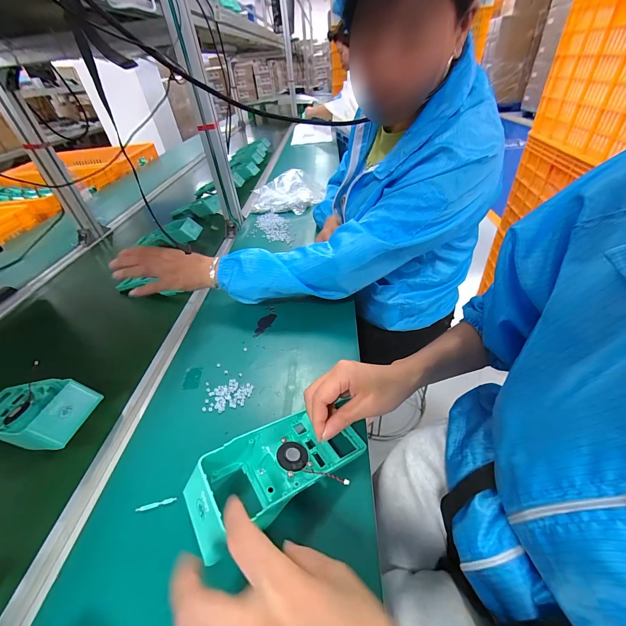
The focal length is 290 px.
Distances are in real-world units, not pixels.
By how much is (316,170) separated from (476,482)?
4.691ft

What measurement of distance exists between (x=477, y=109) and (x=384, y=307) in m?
0.368

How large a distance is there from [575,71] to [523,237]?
1.047 m

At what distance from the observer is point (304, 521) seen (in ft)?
0.926

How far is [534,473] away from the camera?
232 millimetres

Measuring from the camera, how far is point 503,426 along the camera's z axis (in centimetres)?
29.1

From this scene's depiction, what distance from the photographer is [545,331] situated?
0.238 metres

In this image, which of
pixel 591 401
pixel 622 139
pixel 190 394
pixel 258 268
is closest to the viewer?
pixel 591 401

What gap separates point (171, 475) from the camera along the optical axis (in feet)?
1.082

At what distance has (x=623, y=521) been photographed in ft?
0.559

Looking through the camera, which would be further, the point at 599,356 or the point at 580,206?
the point at 580,206

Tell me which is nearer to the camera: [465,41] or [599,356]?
[599,356]

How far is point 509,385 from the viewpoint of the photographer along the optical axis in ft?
0.932

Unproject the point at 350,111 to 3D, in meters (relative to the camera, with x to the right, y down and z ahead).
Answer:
(0.200, -1.085, 1.564)

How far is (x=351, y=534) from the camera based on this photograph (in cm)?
27.8

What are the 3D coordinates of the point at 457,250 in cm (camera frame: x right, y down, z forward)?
(30.7, -13.3, 61.6)

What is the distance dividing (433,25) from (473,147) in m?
0.158

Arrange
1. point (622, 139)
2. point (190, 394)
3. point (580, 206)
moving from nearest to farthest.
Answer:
point (580, 206), point (190, 394), point (622, 139)

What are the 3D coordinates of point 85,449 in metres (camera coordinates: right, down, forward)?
(-0.294, 0.176, 0.376)

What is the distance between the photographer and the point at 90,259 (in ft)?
2.687

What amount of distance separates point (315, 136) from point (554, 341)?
2.068 metres

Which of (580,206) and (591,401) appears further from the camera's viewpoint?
(580,206)

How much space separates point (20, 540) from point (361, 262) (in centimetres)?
52.8
